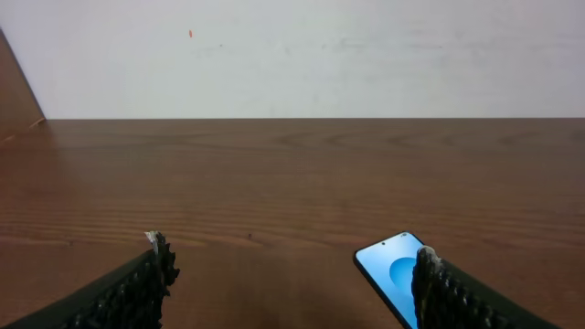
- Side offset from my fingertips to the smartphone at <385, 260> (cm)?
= right by 9.0
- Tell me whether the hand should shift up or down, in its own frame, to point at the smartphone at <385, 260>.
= down
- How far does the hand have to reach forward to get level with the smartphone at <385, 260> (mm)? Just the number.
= 150
